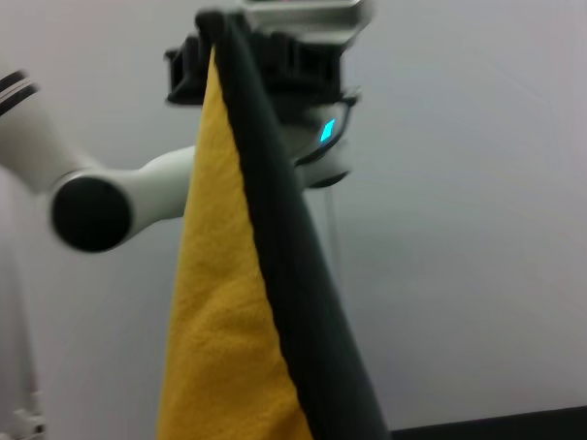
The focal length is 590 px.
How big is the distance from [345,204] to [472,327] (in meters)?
0.232

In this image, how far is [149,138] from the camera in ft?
2.439

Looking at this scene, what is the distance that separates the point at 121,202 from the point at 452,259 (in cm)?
50.0

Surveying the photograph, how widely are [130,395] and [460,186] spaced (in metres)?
0.500

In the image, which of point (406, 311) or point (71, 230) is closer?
point (71, 230)

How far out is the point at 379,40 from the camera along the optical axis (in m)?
0.764

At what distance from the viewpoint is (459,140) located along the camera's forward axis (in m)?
0.771

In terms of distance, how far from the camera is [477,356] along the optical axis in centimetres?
77.2

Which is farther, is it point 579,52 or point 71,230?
point 579,52

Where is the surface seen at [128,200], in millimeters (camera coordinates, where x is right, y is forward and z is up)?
(-110, 396, 13)

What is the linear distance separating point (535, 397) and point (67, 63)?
0.736 m

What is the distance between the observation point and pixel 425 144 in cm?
76.8

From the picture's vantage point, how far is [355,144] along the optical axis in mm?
762

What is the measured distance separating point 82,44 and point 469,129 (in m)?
0.502

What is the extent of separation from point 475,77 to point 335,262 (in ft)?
1.003

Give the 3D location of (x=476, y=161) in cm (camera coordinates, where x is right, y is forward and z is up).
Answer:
(24.1, 77.3, 7.7)

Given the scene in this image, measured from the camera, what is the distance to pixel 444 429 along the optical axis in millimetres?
749

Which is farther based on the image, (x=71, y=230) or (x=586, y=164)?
(x=586, y=164)

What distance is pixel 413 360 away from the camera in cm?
76.7

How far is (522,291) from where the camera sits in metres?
0.776

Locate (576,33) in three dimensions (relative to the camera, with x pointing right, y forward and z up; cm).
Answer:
(37.6, 78.3, 24.8)
